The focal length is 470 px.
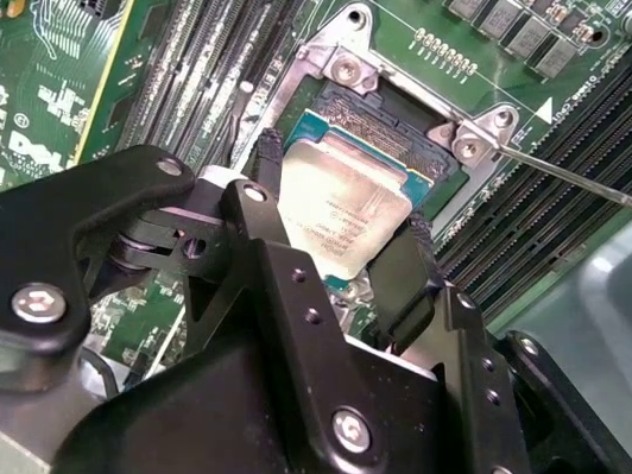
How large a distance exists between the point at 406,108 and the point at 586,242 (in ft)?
0.277

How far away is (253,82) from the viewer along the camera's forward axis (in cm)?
14.8

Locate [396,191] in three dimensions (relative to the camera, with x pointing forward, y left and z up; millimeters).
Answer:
(143, -24, 14)

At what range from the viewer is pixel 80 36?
145 millimetres

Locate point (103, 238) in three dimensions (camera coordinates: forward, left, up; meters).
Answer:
(0.084, 0.039, 0.000)

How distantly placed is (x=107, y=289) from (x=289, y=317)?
0.142ft

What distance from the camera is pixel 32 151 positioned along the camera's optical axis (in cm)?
16.8

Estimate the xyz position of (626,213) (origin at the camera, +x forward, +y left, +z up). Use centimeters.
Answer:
(16.7, -10.8, 0.8)

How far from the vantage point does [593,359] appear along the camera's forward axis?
0.519 ft

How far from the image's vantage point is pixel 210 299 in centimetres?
10.7

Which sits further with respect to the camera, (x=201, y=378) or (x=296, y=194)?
(x=296, y=194)

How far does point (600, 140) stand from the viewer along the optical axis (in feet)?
0.494

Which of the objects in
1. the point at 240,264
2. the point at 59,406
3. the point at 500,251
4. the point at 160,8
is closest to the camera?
the point at 59,406

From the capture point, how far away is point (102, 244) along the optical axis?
3.35 inches

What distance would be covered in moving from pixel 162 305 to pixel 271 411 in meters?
0.152

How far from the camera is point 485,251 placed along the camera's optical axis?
0.177 m

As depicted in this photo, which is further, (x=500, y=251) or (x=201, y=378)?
(x=500, y=251)

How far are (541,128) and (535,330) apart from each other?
7.9cm

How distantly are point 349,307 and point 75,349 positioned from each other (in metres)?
0.142

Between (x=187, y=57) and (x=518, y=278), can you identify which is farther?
(x=518, y=278)

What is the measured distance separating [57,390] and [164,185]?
0.047 m

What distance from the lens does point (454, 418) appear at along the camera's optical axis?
0.262 feet

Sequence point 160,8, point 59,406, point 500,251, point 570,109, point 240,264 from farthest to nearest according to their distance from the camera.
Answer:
1. point 500,251
2. point 570,109
3. point 160,8
4. point 240,264
5. point 59,406
